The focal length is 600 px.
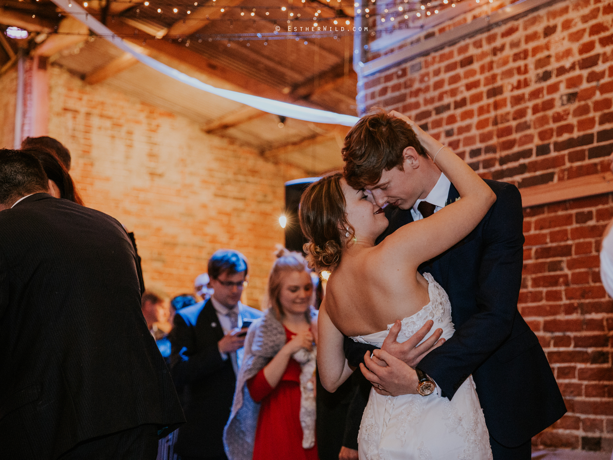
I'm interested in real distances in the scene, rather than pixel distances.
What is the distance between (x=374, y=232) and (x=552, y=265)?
7.37ft

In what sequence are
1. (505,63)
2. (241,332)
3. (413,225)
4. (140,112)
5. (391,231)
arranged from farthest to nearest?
(140,112) → (505,63) → (241,332) → (391,231) → (413,225)

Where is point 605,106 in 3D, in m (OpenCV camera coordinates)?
(1.87, -0.77, 3.69)

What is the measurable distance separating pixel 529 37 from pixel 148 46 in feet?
17.1

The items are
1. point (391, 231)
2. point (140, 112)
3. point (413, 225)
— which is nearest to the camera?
point (413, 225)

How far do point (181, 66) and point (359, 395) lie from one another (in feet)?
23.9

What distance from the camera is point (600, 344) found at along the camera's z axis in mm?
3612

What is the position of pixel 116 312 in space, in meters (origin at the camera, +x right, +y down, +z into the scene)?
(-0.61, 0.27, 1.94)

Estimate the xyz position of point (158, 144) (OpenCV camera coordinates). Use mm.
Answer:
(-2566, -1489, 10427)

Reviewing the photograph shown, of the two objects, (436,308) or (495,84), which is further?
(495,84)

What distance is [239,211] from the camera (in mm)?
10996

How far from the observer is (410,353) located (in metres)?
1.86

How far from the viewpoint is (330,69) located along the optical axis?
7647 mm

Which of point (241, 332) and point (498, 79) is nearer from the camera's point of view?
point (241, 332)

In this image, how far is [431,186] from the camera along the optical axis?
7.28 feet

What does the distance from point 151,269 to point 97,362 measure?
27.5 ft

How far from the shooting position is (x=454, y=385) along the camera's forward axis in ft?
5.94

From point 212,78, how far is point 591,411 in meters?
6.50

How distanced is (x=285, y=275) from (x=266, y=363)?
0.52 meters

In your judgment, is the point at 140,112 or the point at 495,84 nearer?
the point at 495,84

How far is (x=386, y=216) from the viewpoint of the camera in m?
2.51

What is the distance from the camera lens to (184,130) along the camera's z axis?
1070 cm

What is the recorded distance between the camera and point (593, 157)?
3.71m
